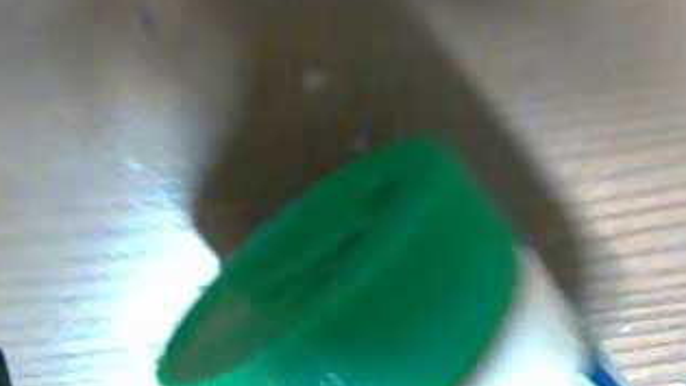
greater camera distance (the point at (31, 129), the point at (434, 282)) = point at (31, 129)
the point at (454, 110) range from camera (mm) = 160
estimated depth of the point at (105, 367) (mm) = 167
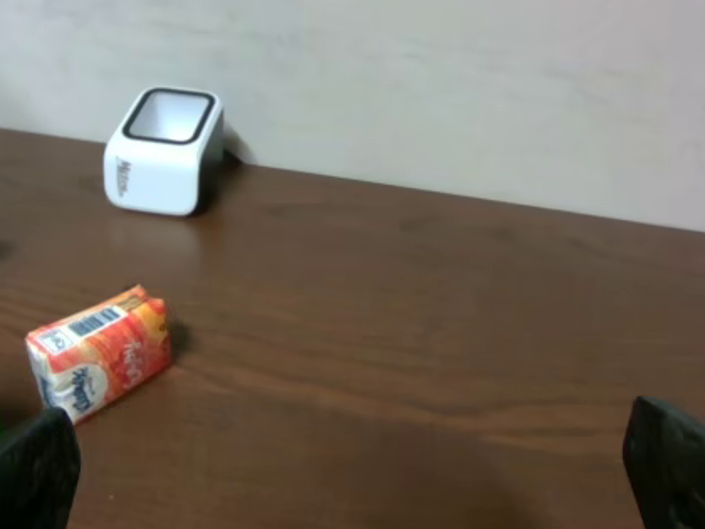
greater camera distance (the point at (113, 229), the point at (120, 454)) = point at (113, 229)
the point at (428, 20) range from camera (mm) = 531
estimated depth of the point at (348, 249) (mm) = 483
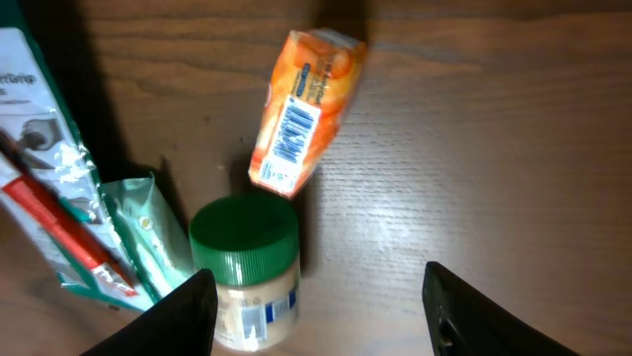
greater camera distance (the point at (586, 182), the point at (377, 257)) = point at (377, 257)
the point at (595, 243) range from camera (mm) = 178
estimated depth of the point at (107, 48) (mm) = 211
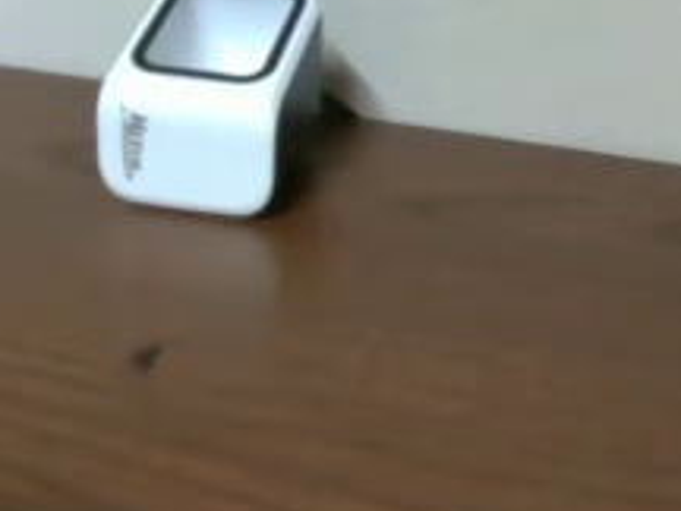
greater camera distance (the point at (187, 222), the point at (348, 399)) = point at (187, 222)
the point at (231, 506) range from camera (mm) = 347
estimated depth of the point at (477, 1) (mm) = 592
